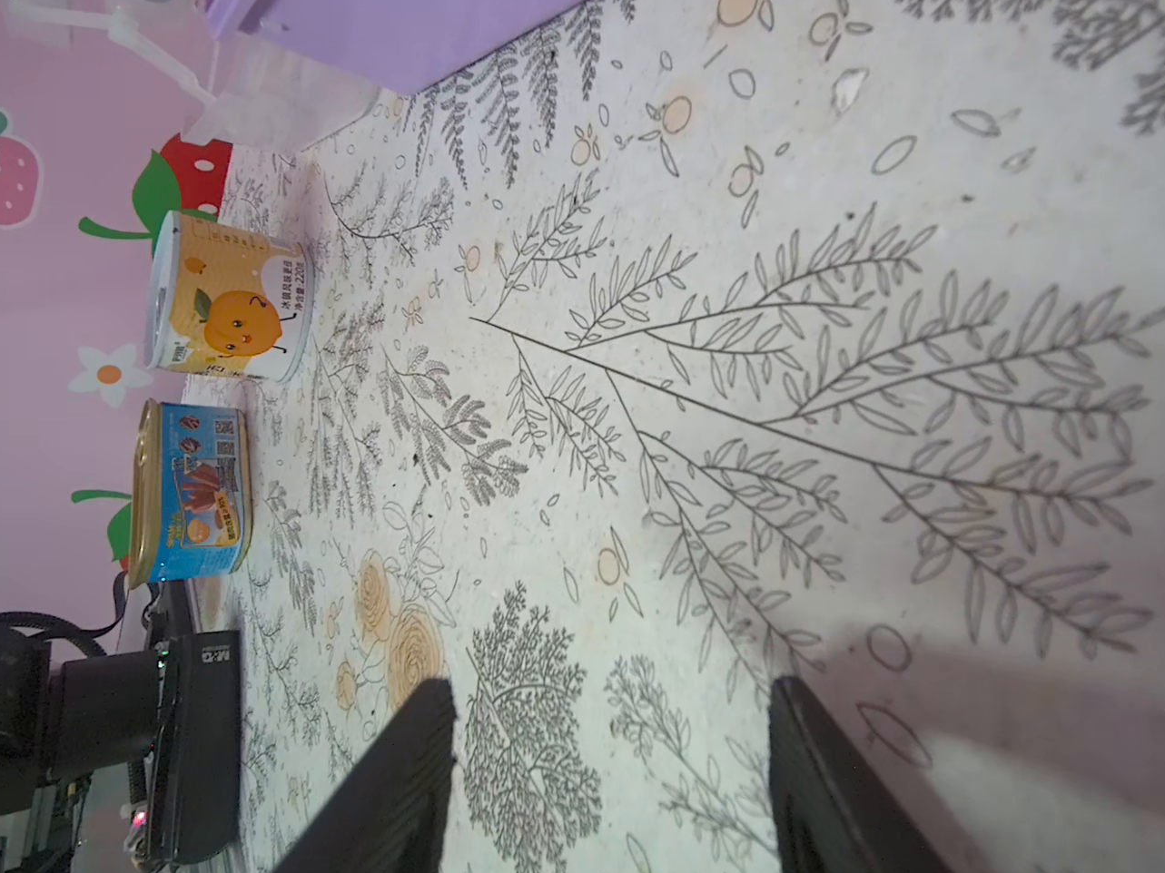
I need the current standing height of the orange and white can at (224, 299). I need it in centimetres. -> approximately 6.2 cm
